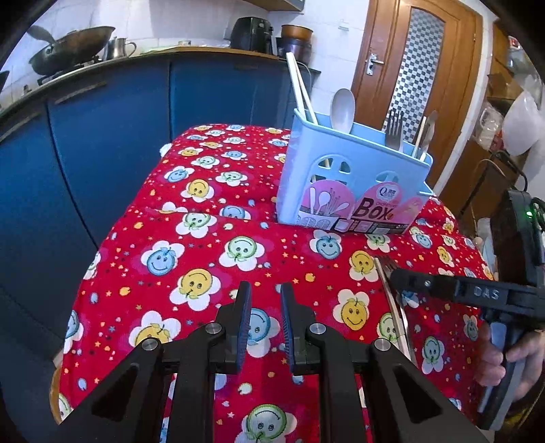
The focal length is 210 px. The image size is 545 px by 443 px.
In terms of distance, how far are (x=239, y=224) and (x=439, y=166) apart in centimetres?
164.1

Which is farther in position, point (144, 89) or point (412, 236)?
point (144, 89)

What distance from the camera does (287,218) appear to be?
0.225m

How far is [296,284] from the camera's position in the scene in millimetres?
173

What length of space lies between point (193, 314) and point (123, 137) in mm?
574

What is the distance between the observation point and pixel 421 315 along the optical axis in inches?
6.17

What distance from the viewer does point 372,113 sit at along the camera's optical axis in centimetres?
119.1

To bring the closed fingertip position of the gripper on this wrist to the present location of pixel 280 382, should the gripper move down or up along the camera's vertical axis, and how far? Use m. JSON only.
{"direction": "down", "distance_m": 0.064}

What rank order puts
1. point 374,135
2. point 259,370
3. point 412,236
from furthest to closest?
point 412,236
point 374,135
point 259,370

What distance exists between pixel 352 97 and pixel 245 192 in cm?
17.1

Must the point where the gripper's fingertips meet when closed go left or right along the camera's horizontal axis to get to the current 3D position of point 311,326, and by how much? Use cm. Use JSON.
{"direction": "right", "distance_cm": 1.8}

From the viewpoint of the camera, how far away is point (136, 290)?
14.3cm

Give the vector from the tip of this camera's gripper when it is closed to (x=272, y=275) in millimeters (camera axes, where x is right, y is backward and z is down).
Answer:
(4, -45, 1)

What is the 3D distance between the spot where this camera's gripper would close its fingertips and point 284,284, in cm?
1.9

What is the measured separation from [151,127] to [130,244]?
0.534 metres

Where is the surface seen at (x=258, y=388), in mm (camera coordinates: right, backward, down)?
(-6, -110, 101)

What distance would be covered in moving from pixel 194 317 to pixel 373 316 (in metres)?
0.147

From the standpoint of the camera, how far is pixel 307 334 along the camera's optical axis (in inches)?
2.95

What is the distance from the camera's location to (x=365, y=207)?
20.1 cm

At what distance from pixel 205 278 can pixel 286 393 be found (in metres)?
0.108

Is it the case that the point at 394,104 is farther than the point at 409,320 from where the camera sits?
Yes

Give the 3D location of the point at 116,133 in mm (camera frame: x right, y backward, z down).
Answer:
(-417, -419, -276)

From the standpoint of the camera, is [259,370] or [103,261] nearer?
[259,370]

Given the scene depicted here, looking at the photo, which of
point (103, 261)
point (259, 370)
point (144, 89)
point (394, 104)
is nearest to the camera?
point (259, 370)

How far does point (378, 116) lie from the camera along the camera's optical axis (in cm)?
117.8

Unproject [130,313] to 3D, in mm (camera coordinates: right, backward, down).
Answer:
(-105, -127, 61)

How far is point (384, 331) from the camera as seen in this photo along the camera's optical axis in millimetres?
146
